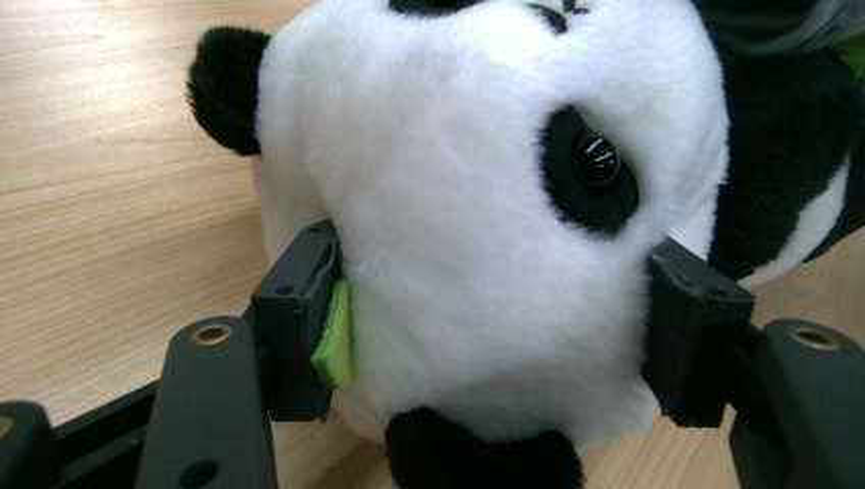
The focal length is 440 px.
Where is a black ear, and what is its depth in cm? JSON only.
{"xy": [223, 70], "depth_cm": 11.2}
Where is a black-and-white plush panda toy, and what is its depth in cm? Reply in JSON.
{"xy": [496, 131], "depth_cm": 8.5}
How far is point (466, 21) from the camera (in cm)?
8.7
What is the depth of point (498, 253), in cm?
8.8
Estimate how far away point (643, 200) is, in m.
0.094
